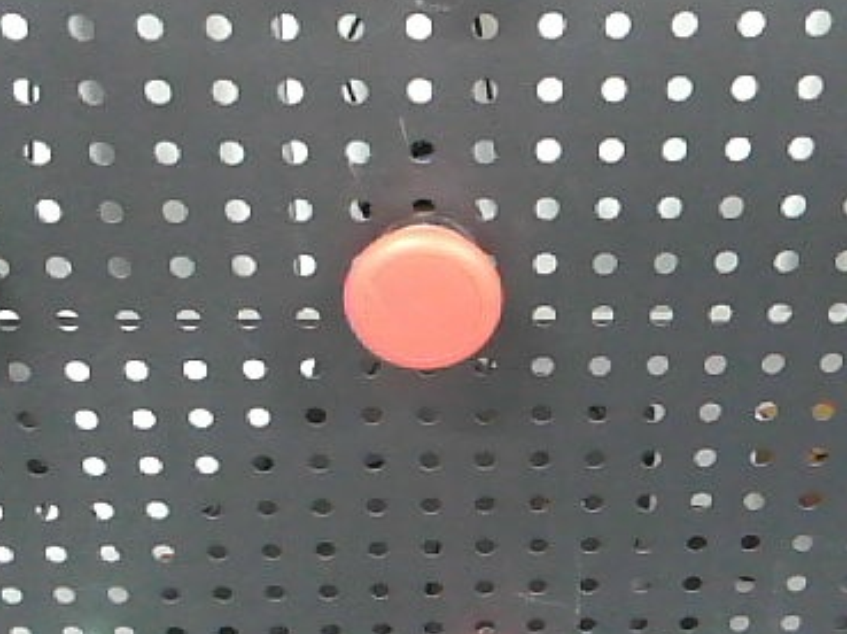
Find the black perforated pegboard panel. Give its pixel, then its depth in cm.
(825, 118), 27.9 cm
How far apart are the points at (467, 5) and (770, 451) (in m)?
0.153
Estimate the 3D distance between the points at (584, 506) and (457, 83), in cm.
13.2
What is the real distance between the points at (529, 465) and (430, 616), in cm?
6.3
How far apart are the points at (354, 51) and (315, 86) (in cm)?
1.3
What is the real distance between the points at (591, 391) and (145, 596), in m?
0.151
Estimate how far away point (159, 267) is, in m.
0.294
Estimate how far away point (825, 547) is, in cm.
34.2
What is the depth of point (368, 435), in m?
0.319
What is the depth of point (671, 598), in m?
0.348
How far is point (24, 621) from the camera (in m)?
0.349
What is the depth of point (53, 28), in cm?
26.8
